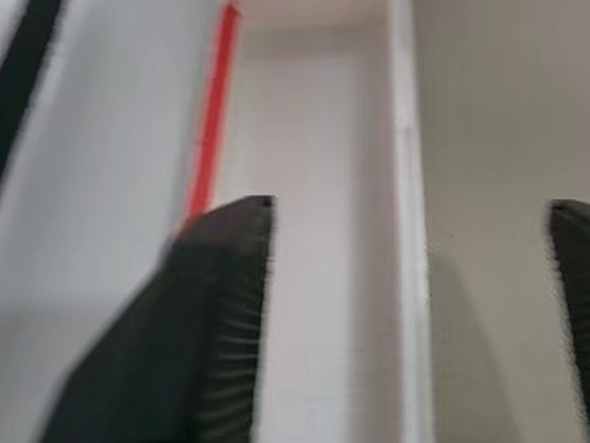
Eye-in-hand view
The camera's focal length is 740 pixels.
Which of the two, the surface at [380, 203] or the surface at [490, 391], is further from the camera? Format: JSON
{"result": "surface at [380, 203]"}

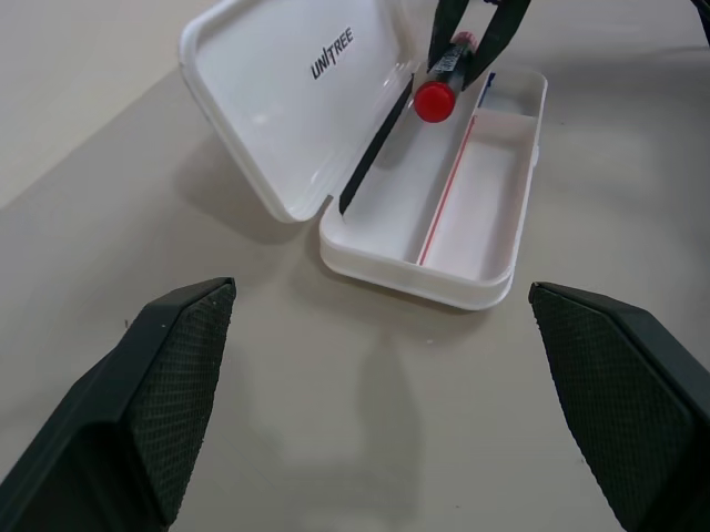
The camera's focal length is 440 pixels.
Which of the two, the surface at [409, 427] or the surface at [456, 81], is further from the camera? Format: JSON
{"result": "surface at [456, 81]"}

